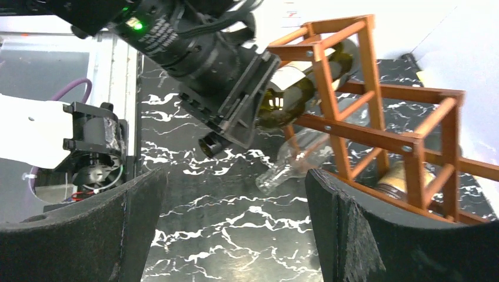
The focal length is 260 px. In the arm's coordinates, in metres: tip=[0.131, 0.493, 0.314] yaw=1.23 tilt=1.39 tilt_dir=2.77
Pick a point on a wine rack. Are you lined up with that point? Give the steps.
Wine rack: pixel (353, 132)
Where the gripper would land if lowered straight down: (209, 245)
Gap right in the picture: about 0.158 m
Gap up in the picture: about 0.107 m
Picture right, in the arm's axes = (cos(yaw), sin(yaw)) = (cos(1.23), sin(1.23)) = (0.334, 0.942)
Picture up, in the arm's axes = (-sin(yaw), cos(yaw)) = (-0.942, 0.334)
Move = gap right * picture right + gap up * picture up = 0.158 * (0.334, 0.942) + 0.107 * (-0.942, 0.334) = (-0.048, 0.185) m
Target = tip + move = (0.131, 0.493) + (-0.048, 0.185) = (0.083, 0.678) m
Length of the move = sqrt((-0.048)^2 + 0.185^2) = 0.191 m
Lined up (within 0.02 m)? 0.191 >= 0.02, so no
